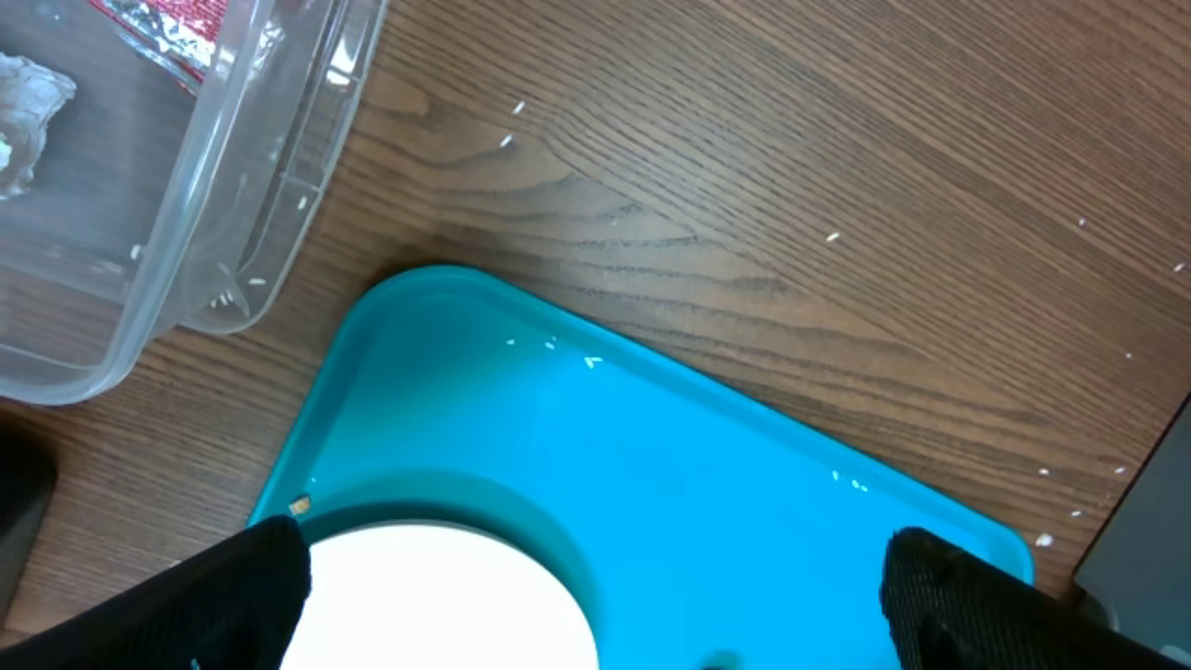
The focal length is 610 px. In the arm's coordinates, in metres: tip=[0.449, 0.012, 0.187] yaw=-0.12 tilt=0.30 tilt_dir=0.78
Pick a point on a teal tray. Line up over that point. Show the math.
Teal tray: at (503, 421)
Going straight down, the gripper lands at: (518, 322)
Offset right in the picture ≈ -0.007 m
Offset up in the picture ≈ -0.048 m
Picture right, in the arm's axes = (cos(yaw), sin(yaw)) = (cos(-0.12), sin(-0.12)) = (0.993, -0.120)
Picture up, in the arm's axes = (-sin(yaw), cos(yaw)) = (0.120, 0.993)
Move = offset right * picture right + offset up * picture up = -0.007 * (0.993, -0.120) + (-0.048) * (0.120, 0.993) = (-0.013, -0.047) m
Target = tip + move = (0.449, 0.012) + (-0.013, -0.047) = (0.436, -0.035) m
Length of the move = sqrt((-0.013)^2 + (-0.047)^2) = 0.049 m
Lined up before the move (within 0.02 m)? 0.049 >= 0.02, so no
